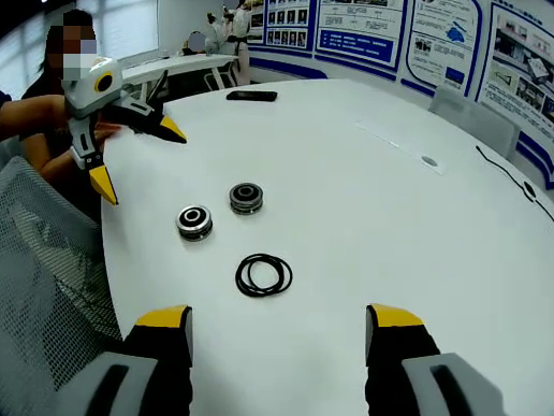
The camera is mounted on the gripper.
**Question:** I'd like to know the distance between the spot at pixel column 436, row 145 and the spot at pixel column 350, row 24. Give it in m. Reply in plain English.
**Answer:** The direct distance between the spot at pixel column 436, row 145 and the spot at pixel column 350, row 24 works out to 2.19 m.

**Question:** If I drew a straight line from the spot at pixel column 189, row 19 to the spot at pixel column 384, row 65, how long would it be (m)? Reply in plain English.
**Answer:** The spot at pixel column 384, row 65 lies at a distance from the spot at pixel column 189, row 19 of about 3.40 m.

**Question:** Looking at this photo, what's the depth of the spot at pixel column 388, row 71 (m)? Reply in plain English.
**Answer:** The depth of the spot at pixel column 388, row 71 is 1.77 m.

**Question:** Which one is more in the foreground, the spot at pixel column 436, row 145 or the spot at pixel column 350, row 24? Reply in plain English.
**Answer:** Depth-wise, of the spot at pixel column 436, row 145 and the spot at pixel column 350, row 24, the nearer is the spot at pixel column 436, row 145.

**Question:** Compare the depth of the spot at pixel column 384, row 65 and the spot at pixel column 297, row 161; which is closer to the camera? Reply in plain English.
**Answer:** In the comparison between the spot at pixel column 384, row 65 and the spot at pixel column 297, row 161, the closer to the camera is the spot at pixel column 297, row 161.

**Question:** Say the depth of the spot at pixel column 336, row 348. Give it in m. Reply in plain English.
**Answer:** From where the picture was taken, the spot at pixel column 336, row 348 is about 0.16 m away.

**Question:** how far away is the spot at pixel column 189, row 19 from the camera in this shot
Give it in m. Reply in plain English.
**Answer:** From the look of it, the spot at pixel column 189, row 19 is 2.77 m from the camera.

